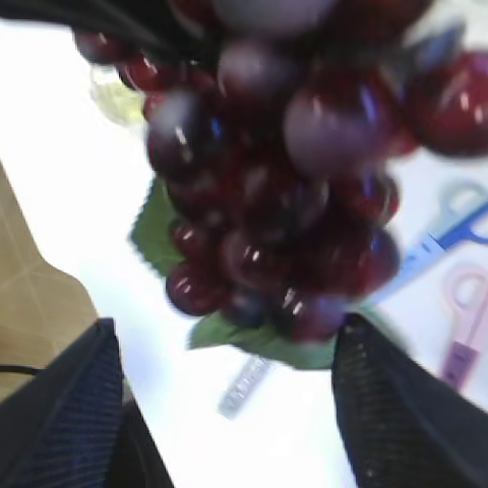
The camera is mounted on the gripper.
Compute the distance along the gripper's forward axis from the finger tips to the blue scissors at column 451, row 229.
9.1 inches
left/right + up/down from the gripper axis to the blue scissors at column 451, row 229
6.8 inches to the right; 3.2 inches down
